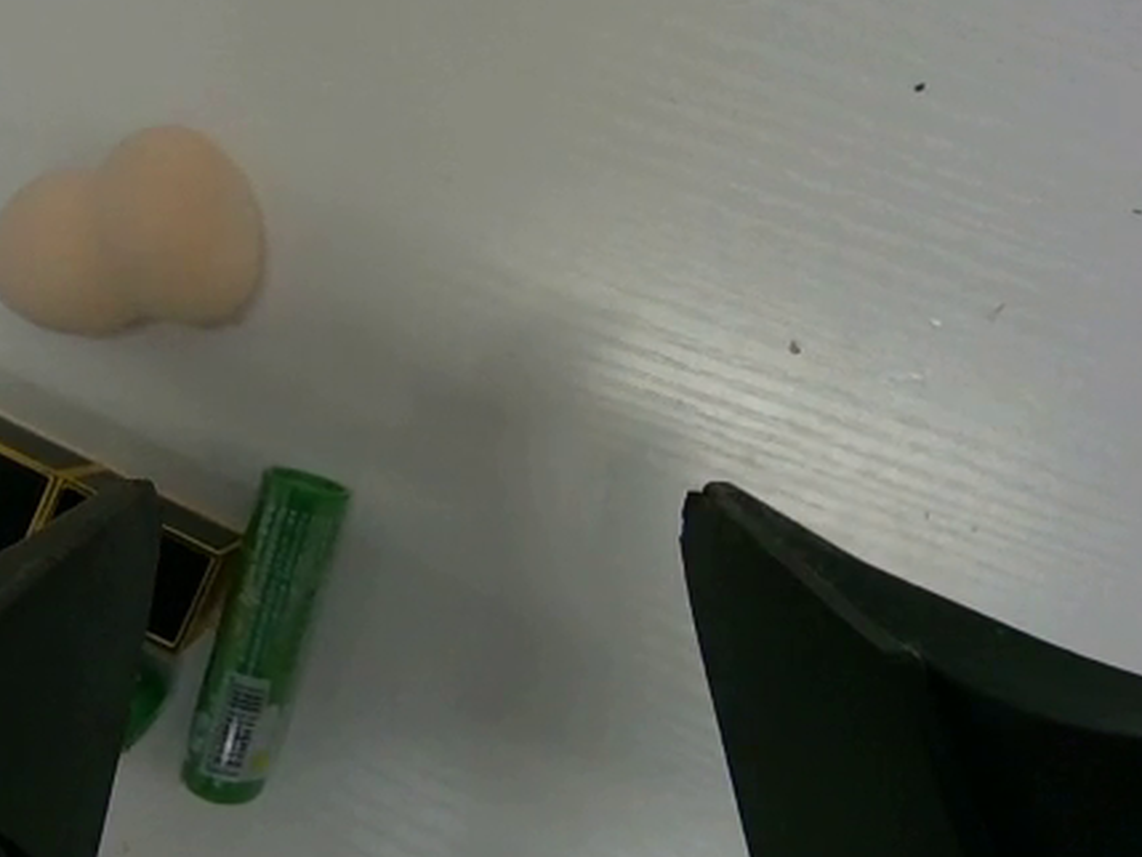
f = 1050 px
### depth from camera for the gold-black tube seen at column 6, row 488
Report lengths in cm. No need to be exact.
21

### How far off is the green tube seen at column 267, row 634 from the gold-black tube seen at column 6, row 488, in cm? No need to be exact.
6

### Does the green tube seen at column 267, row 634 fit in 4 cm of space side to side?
yep

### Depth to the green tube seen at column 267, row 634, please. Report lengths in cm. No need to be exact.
21

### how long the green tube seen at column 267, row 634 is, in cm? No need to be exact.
7

